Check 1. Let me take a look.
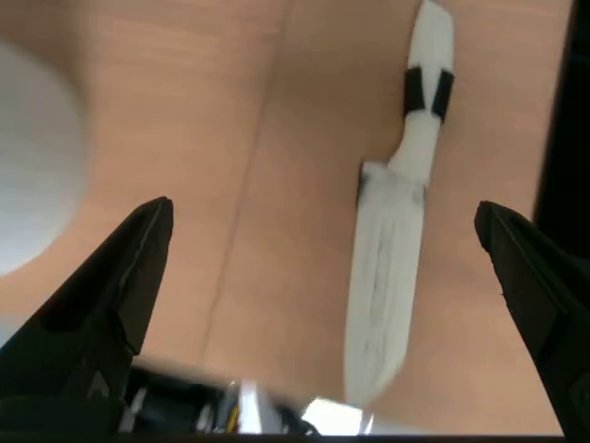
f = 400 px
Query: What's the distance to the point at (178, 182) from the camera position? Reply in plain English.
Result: 308 millimetres, roughly.
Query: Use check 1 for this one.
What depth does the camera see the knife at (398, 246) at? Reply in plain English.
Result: Depth: 281 millimetres.
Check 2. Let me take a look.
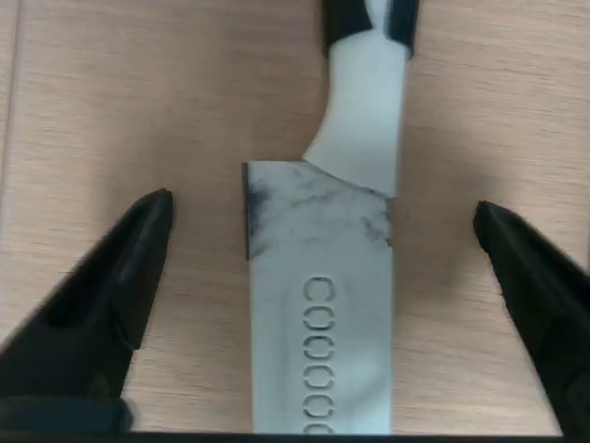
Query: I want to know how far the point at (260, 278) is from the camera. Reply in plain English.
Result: Its depth is about 127 millimetres.
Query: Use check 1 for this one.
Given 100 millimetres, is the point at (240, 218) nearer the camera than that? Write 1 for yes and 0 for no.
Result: 0
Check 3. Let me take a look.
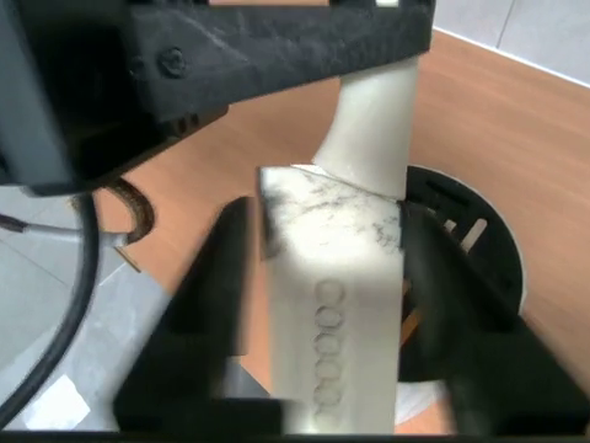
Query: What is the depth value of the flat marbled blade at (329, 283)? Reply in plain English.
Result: Roughly 117 millimetres from the viewpoint.
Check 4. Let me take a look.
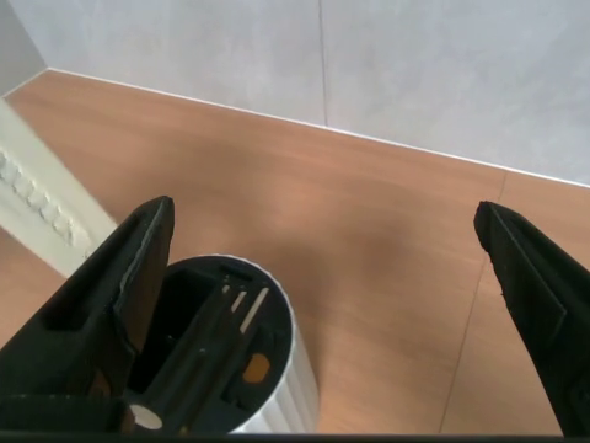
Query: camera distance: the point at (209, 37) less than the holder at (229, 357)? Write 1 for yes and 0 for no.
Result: 0
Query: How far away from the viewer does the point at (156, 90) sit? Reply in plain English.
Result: It's 949 millimetres away.
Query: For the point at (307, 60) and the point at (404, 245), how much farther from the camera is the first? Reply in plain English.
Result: Approximately 111 millimetres.
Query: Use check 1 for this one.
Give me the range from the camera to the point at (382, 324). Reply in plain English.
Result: 280 millimetres, roughly.
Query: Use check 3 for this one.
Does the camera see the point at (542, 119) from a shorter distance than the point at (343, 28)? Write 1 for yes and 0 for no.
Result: 0
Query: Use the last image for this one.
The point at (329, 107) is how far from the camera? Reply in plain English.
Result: I'd say 749 millimetres.
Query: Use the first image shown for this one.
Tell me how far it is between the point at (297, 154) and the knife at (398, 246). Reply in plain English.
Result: Somewhere around 101 millimetres.
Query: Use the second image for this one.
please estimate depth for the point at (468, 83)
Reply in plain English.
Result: Approximately 143 millimetres.
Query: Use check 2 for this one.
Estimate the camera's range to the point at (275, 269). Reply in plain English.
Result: Estimated at 127 millimetres.
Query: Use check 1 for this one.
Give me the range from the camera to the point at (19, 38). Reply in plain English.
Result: Close to 330 millimetres.
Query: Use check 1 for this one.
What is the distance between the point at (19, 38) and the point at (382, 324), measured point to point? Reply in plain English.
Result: Around 367 millimetres.
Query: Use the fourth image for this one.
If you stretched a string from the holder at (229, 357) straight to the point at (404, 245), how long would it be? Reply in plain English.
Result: About 372 millimetres apart.
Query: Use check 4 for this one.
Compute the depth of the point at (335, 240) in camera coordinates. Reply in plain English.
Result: 605 millimetres from the camera.
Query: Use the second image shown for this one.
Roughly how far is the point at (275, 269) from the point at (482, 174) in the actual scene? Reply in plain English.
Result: Roughly 83 millimetres in a straight line.
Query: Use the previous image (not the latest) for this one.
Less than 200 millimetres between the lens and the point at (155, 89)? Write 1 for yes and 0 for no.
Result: 1
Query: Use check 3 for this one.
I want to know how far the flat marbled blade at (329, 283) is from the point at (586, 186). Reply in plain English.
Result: I'd say 527 millimetres.
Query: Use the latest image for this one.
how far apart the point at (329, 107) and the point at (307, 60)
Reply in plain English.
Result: My estimate is 95 millimetres.
